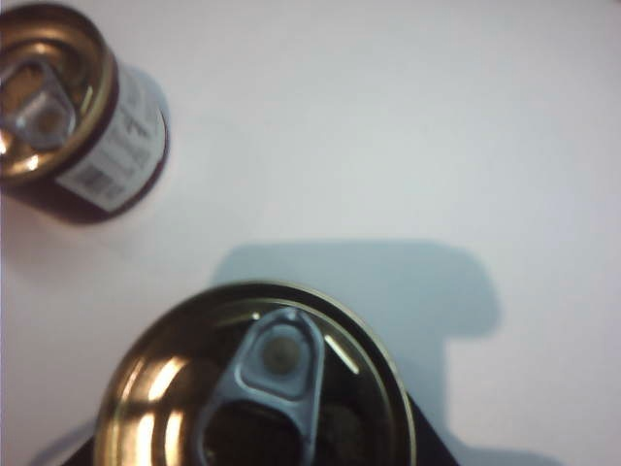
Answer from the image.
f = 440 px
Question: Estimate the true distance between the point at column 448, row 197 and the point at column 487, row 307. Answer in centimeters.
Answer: They're about 3.3 centimeters apart.

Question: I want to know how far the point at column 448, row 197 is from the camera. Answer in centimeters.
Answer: It's about 13.2 centimeters away.

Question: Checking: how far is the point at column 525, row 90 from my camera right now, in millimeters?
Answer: Maybe 137 millimeters.

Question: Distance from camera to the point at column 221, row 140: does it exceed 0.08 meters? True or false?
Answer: true

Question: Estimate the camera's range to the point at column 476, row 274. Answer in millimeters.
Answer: Somewhere near 125 millimeters.

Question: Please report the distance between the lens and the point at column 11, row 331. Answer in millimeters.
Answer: It's 142 millimeters away.

